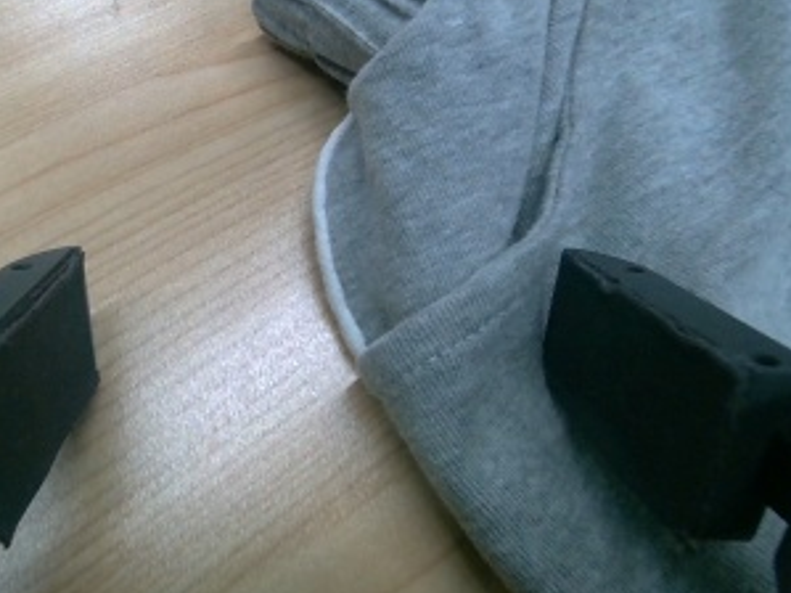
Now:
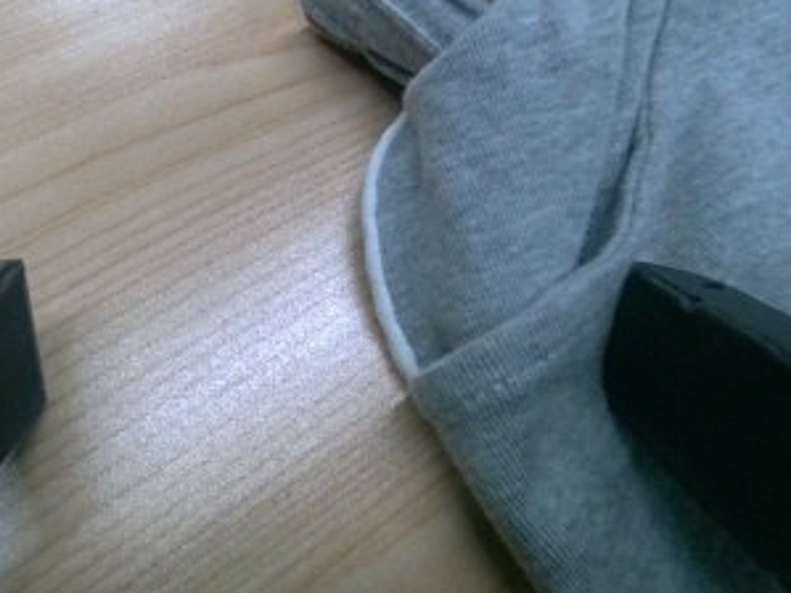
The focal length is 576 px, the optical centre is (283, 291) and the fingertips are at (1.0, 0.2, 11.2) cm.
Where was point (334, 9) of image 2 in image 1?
[283, 17]
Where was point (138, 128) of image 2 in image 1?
[102, 135]
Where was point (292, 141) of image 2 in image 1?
[248, 143]
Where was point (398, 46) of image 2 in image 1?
[342, 50]
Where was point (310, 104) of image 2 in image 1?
[265, 108]
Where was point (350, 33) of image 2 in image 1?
[299, 39]
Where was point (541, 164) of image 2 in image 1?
[470, 154]
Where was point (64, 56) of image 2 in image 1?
[30, 70]
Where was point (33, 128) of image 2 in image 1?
[0, 138]
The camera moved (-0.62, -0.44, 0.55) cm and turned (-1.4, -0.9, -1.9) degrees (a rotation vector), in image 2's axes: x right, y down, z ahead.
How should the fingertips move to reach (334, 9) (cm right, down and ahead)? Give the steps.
Same point in image 1: (283, 17)
Lens distortion: small
With the camera's turn undone = (283, 17) rotated by (1.4, 0.9, 1.9) degrees = (302, 0)
Parallax in x = 302 - 334 = -32 px
Pixels from centre = 302 - 283 = 19 px
Depth = (focal length × move right - pixels from centre × move ahead) / parallax = (576 × (-0.62) - 19 × 0.55) / (-32) = (-357.12 - 10.45) / (-32) = -367.57 / (-32) = 11.5 cm
Right of the camera = (x - centre x) × depth / focal length = (334 - 283) × 11.5 / 576 = 1.0 cm
Down from the camera = (y - centre y) × depth / focal length = (9 - 291) × 11.5 / 576 = -5.6 cm
From the fingertips = (right, down, depth) - fingertips = (1.0, -5.6, 11.5) - (1.0, 0.2, 11.2) = (0.0, -5.8, 0.3) cm
Would the fingertips close on that exact spot? no
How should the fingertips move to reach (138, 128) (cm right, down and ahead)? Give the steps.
Same point in image 1: (102, 135)
Lens distortion: small
With the camera's turn undone = (102, 135) rotated by (1.4, 0.9, 1.9) degrees = (116, 115)
Parallax in x = 116 - 138 = -22 px
Pixels from centre = 116 - 283 = -167 px
Depth = (focal length × move right - pixels from centre × move ahead) / parallax = (576 × (-0.62) - (-167) × 0.55) / (-22) = (-357.12 - (-91.85)) / (-22) = -265.27 / (-22) = 12.1 cm
Right of the camera = (x - centre x) × depth / focal length = (138 - 283) × 12.1 / 576 = -3.0 cm
Down from the camera = (y - centre y) × depth / focal length = (128 - 291) × 12.1 / 576 = -3.4 cm
From the fingertips = (right, down, depth) - fingertips = (-3.0, -3.4, 12.1) - (1.0, 0.2, 11.2) = (-4.0, -3.6, 0.9) cm
Would the fingertips close on that exact spot? no
